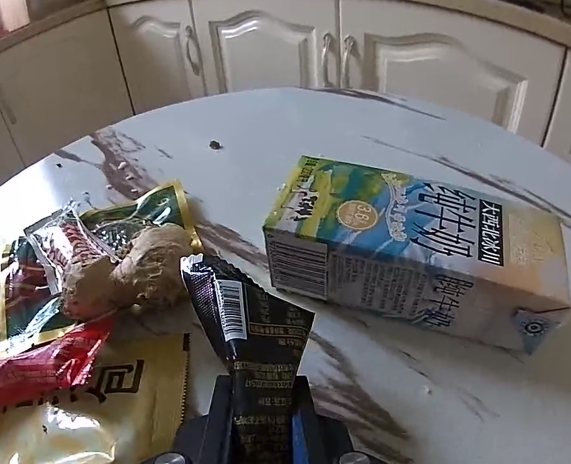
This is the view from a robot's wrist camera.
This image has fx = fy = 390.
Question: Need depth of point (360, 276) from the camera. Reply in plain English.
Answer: In this image, the depth of point (360, 276) is roughly 146mm.

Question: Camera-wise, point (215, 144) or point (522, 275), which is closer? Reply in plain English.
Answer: Between point (215, 144) and point (522, 275), the lens is nearest to point (522, 275).

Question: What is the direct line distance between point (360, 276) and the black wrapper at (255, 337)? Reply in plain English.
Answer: The straight-line distance between point (360, 276) and the black wrapper at (255, 337) is 55mm.

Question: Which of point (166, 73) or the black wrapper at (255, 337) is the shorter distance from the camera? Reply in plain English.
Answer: Depth-wise, of point (166, 73) and the black wrapper at (255, 337), the nearer is the black wrapper at (255, 337).

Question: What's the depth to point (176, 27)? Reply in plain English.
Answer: Point (176, 27) appears at a camera distance of 948mm.

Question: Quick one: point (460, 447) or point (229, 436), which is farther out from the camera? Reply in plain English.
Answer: Of point (229, 436) and point (460, 447), the more distant from the viewpoint is point (460, 447).

